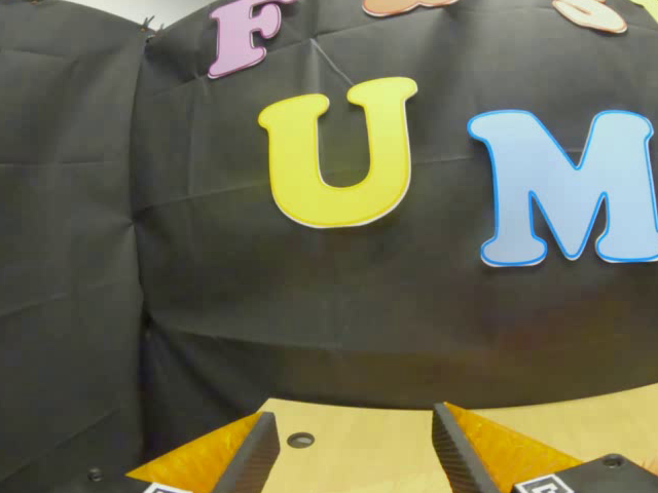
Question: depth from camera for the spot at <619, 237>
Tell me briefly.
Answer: 45.3 cm, roughly.

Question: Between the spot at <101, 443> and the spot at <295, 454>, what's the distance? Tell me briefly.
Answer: 63.4 cm

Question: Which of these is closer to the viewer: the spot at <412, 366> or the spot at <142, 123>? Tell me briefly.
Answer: Closer: the spot at <412, 366>

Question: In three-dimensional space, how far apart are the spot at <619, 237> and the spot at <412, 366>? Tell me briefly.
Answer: Close to 52.9 cm.

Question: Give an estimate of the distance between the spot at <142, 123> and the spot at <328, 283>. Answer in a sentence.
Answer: My estimate is 87.8 cm.

